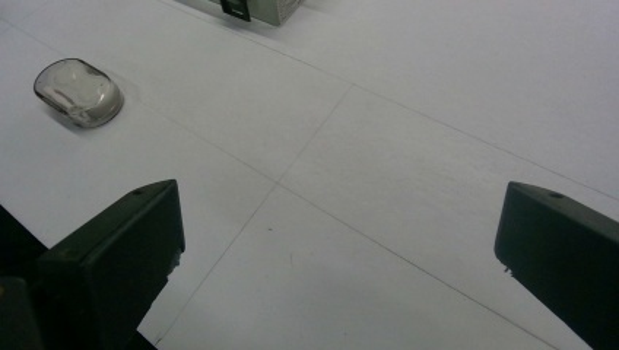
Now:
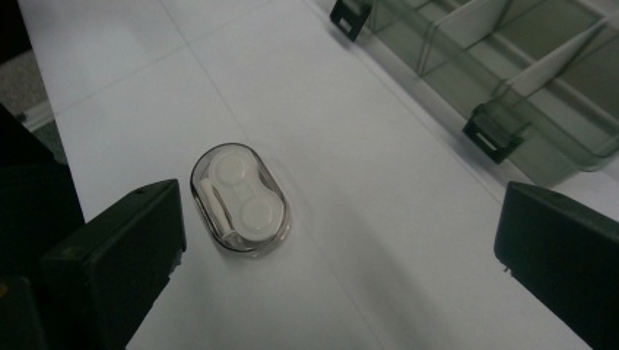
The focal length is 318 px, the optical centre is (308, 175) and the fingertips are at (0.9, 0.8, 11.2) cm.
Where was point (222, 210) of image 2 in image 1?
[64, 98]
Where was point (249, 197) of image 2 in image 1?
[83, 85]
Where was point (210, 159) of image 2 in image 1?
[47, 74]
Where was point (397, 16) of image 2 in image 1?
out of view
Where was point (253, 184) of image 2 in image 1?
[84, 77]
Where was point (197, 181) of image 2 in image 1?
[41, 89]
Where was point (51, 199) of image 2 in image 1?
out of view
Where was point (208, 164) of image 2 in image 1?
[46, 77]
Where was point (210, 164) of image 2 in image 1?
[48, 76]
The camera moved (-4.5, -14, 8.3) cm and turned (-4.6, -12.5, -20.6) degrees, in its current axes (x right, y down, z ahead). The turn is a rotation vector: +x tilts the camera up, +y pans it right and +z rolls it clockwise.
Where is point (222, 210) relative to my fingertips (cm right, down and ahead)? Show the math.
Same point in image 1: (64, 98)
Lens distortion: small
Corrected for the turn = (64, 98) rotated by (4.6, 12.5, 20.6) degrees = (194, 19)
Shift in y = 19 - 210 = -191 px
Pixels from centre = 19 - 175 = -156 px
Depth = (focal length * move down - pixels from centre * move ahead) / shift = (318 * (-14) - (-156) * 8.3) / (-191) = (-4452 - (-1294.8)) / (-191) = -3157.2 / (-191) = 16.5 cm
Right of the camera = (x - centre x) * depth / focal length = (222 - 308) * 16.5 / 318 = -4.5 cm
Down from the camera = (y - centre y) * depth / focal length = (210 - 175) * 16.5 / 318 = 1.8 cm
From the fingertips = (right, down, depth) - fingertips = (-4.5, 1.8, 16.5) - (0.9, 0.8, 11.2) = (-5.4, 1.0, 5.3) cm
Between the fingers? no
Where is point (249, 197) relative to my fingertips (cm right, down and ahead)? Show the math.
Same point in image 1: (83, 85)
Lens distortion: small
Corrected for the turn = (83, 85) rotated by (4.6, 12.5, 20.6) degrees = (213, 11)
Shift in y = 11 - 197 = -186 px
Pixels from centre = 11 - 175 = -164 px
Depth = (focal length * move down - pixels from centre * move ahead) / shift = (318 * (-14) - (-164) * 8.3) / (-186) = (-4452 - (-1361.2)) / (-186) = -3090.8 / (-186) = 16.6 cm
Right of the camera = (x - centre x) * depth / focal length = (249 - 308) * 16.6 / 318 = -3.1 cm
Down from the camera = (y - centre y) * depth / focal length = (197 - 175) * 16.6 / 318 = 1.1 cm
From the fingertips = (right, down, depth) - fingertips = (-3.1, 1.1, 16.6) - (0.9, 0.8, 11.2) = (-4.0, 0.3, 5.4) cm
Between the fingers? no
